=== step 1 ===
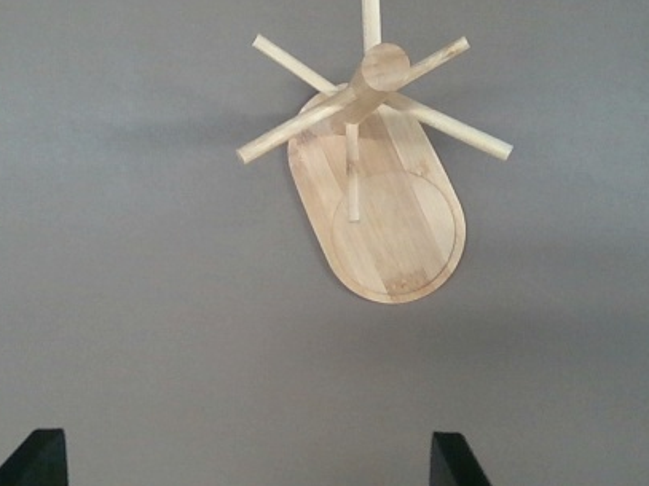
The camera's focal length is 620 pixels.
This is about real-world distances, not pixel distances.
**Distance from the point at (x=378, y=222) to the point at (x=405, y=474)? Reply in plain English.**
Roughly 25.9 cm in a straight line.

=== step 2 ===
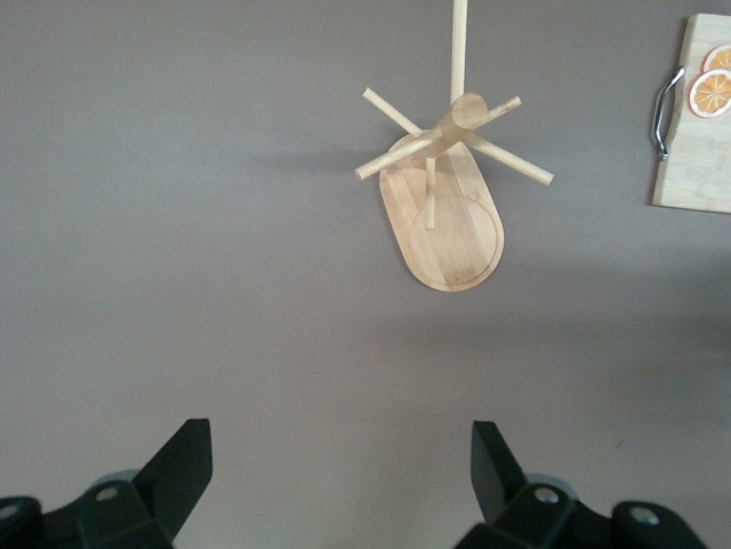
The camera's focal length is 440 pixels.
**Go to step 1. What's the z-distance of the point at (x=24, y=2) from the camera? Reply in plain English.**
Close to 56.7 cm.

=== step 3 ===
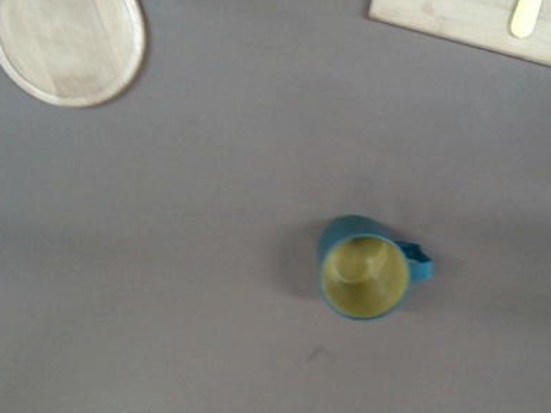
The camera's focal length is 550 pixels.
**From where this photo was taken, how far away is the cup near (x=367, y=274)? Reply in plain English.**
I'd estimate 55.2 cm.

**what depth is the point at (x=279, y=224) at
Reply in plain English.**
The camera is 57.0 cm from the point at (x=279, y=224).

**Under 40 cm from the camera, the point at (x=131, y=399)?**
no

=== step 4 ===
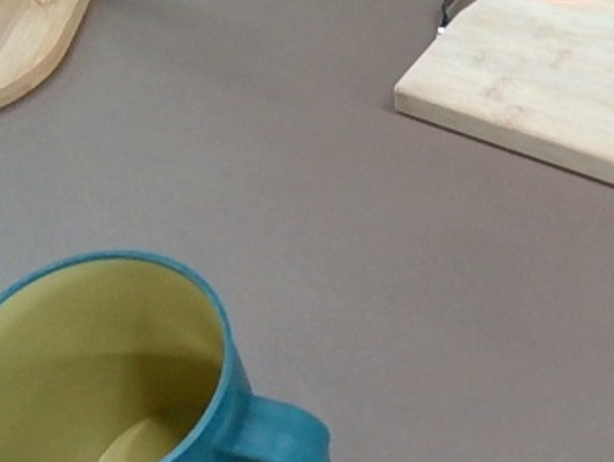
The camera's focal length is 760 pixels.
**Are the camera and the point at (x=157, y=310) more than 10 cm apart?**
yes

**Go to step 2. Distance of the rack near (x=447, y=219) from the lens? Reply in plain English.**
Depth: 58.9 cm.

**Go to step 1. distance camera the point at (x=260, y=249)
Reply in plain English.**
About 60.4 cm.

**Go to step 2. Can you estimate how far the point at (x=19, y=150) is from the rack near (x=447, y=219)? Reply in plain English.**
That's roughly 56.8 cm.

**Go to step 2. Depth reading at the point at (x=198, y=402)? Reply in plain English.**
Approximately 63.4 cm.

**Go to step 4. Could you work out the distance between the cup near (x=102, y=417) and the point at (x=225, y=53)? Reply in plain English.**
approx 25.4 cm

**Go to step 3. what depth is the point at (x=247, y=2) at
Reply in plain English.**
Depth: 53.3 cm.

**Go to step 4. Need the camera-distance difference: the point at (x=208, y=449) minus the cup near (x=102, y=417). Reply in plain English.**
Close to -9.1 cm.

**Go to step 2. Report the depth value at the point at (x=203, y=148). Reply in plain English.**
58.0 cm, roughly.

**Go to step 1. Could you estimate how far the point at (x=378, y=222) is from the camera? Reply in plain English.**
59.7 cm.

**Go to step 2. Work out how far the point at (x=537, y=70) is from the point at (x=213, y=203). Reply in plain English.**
The distance is about 46.1 cm.

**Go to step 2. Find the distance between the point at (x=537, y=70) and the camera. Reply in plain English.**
57.3 cm or so.

